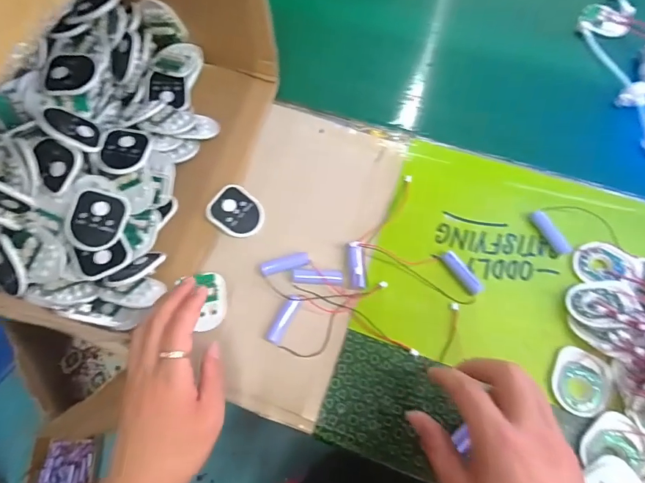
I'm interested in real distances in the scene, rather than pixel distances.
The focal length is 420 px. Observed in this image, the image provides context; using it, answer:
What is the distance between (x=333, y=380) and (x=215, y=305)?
5.45 inches

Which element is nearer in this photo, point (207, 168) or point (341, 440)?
point (341, 440)

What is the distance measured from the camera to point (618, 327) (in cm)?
38.8

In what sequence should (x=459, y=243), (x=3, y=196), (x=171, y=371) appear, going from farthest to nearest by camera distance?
(x=459, y=243) > (x=3, y=196) > (x=171, y=371)

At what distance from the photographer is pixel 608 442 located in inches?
14.74

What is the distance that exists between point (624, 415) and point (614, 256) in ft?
0.502

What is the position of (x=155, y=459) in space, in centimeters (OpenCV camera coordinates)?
(-12.2, 15.9, 30.8)

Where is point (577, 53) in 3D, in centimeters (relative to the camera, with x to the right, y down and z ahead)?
(37.2, -27.5, 61.3)

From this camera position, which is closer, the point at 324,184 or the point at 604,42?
the point at 324,184

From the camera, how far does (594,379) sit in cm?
39.8

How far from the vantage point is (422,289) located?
17.32 inches

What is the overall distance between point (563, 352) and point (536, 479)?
18.6 cm

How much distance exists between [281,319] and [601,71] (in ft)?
1.781

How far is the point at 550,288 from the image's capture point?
437 millimetres

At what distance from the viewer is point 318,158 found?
497 mm

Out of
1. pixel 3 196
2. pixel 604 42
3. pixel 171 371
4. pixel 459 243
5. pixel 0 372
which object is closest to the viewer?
pixel 171 371

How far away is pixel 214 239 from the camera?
0.462 meters

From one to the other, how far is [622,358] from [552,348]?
0.179 ft

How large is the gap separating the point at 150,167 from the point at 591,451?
0.493m

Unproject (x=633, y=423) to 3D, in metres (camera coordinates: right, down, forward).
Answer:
(0.268, 0.157, 0.374)

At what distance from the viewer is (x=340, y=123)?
0.513 metres

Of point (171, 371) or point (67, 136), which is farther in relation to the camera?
point (67, 136)

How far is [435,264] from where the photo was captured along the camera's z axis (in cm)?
44.2
